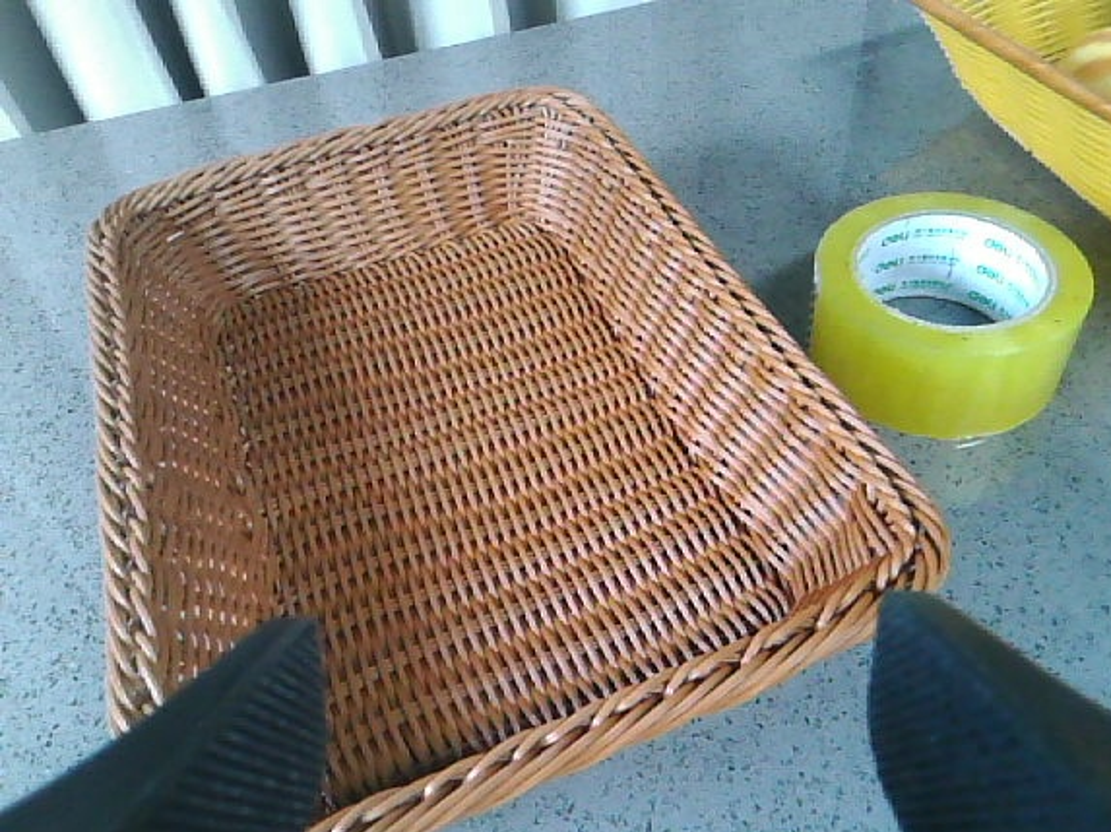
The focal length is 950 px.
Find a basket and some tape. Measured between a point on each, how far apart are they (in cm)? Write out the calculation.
Basket: at (446, 396), depth ≈ 41.5 cm
Tape: at (927, 379), depth ≈ 38.0 cm
Gap in the image plane ≈ 19.8 cm
Depth gap = 41.5 - 38.0 = 3.5 cm
Straight-line distance = √(gap in the image plane² + depth gap²) = √(19.8² + 3.5²) = 20.1 cm
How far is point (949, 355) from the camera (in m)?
0.369
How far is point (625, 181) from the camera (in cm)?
43.3
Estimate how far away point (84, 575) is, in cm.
37.6
